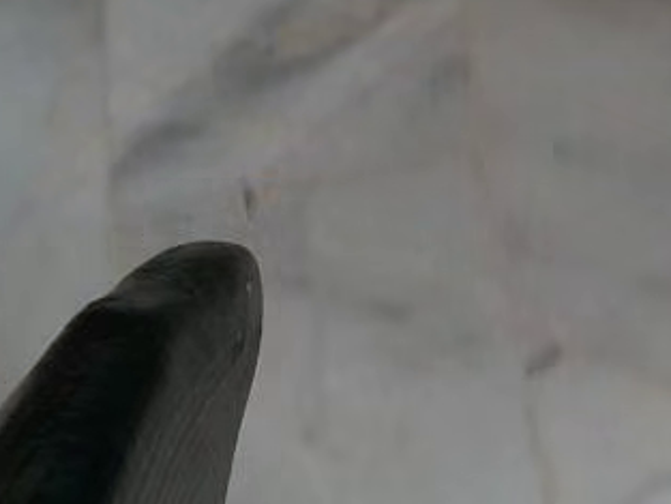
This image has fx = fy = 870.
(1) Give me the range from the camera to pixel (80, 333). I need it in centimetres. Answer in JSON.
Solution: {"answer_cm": 7.5}
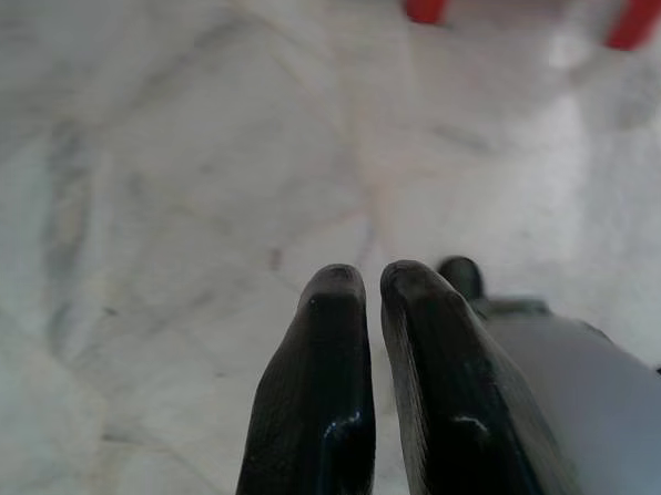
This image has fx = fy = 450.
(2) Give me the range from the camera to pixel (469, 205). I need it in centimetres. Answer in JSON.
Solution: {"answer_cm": 62.9}
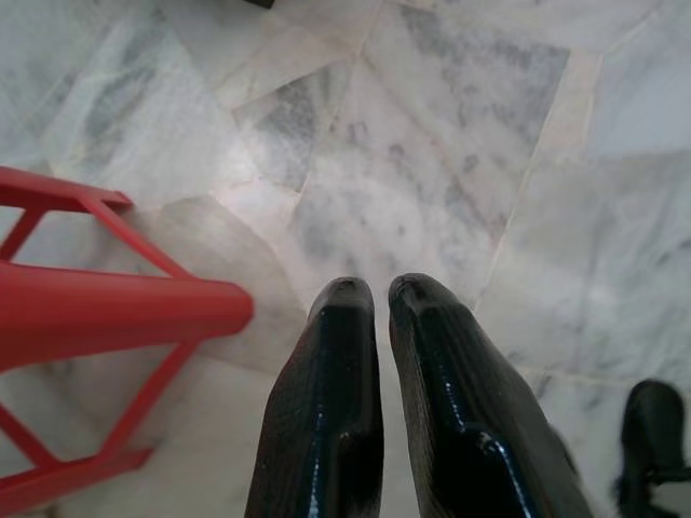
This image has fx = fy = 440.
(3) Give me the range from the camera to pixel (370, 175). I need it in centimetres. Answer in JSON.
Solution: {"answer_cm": 71.1}
